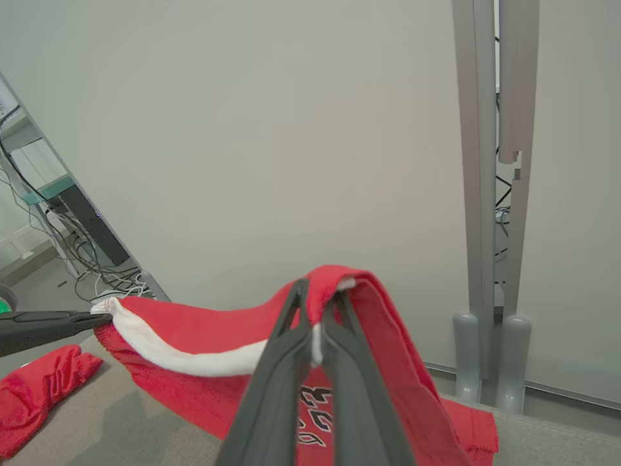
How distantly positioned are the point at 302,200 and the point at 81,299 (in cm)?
156.5

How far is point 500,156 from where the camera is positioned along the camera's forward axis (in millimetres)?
366

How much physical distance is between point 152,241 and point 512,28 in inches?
35.86

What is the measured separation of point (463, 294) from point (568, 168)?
0.761 ft

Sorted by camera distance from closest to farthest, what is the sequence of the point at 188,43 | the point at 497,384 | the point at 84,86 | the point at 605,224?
the point at 605,224 → the point at 188,43 → the point at 497,384 → the point at 84,86

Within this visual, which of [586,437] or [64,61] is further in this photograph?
[64,61]

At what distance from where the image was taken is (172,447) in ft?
1.13

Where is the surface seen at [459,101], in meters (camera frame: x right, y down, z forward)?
(0.165, -0.145, 0.351)

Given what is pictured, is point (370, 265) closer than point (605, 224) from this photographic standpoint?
No

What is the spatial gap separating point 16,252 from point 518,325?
8.989 feet

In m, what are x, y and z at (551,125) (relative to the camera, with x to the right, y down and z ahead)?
(0.249, -0.110, 0.323)

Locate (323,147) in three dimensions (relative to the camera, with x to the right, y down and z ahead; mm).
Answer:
(19, -124, 466)

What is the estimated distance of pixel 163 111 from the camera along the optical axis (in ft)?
1.91

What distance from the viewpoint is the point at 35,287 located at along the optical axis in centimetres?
183.2

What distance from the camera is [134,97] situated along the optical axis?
1.952ft

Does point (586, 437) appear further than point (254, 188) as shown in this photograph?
No

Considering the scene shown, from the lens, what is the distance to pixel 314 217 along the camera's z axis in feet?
1.81

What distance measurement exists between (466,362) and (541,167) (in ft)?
1.20

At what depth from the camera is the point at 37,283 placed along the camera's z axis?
6.183ft

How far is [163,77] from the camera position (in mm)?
534

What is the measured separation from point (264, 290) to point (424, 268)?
1.312 feet

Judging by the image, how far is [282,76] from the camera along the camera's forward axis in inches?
17.09

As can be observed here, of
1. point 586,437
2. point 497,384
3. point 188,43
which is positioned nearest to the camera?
point 586,437
